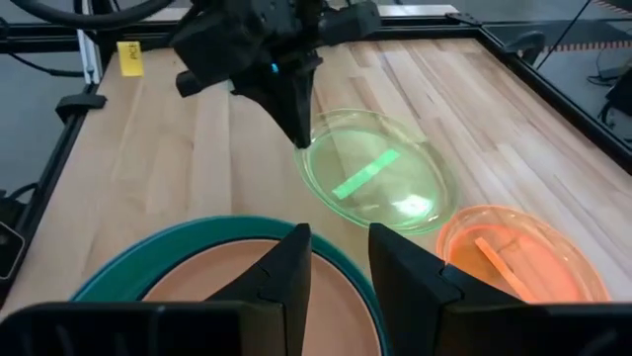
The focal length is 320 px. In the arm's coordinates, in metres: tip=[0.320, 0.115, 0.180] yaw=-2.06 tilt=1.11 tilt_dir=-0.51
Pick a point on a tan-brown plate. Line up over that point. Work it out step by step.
Tan-brown plate: at (209, 270)
Going straight down, the gripper lands: below the picture
Offset right in the picture ≈ -0.092 m
Offset up in the picture ≈ 0.066 m
Picture right, in the arm's axes = (cos(yaw), sin(yaw)) = (cos(-2.06), sin(-2.06)) = (-0.470, -0.883)
Picture up, in the arm's axes = (-sin(yaw), cos(yaw)) = (0.883, -0.470)
Move = offset right · picture right + offset up · picture up = -0.092 · (-0.470, -0.883) + 0.066 · (0.883, -0.470) = (0.102, 0.050) m
New position = tip + move = (0.320, 0.115) + (0.102, 0.050) = (0.422, 0.165) m
Length of the move = √(0.102² + 0.050²) = 0.114 m
Lined up before moving (within 0.02 m)? 0.114 ≥ 0.02, so no
